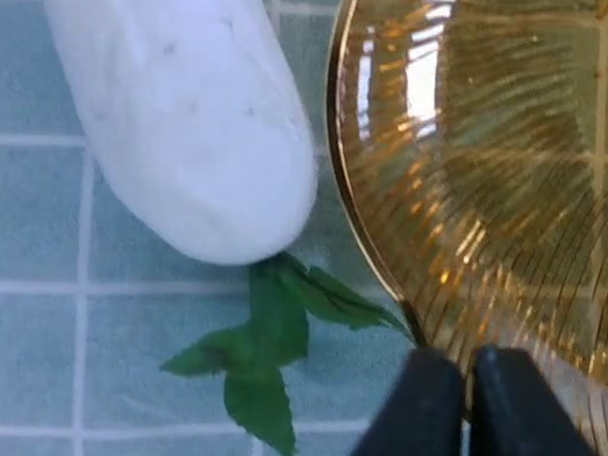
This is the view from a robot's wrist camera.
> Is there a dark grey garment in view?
No.
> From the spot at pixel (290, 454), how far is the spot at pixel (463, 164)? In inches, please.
3.7in.
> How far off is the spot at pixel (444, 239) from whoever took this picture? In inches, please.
11.3in.
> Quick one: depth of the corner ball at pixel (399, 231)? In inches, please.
I don't see the corner ball anywhere in the frame.
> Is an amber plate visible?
Yes.
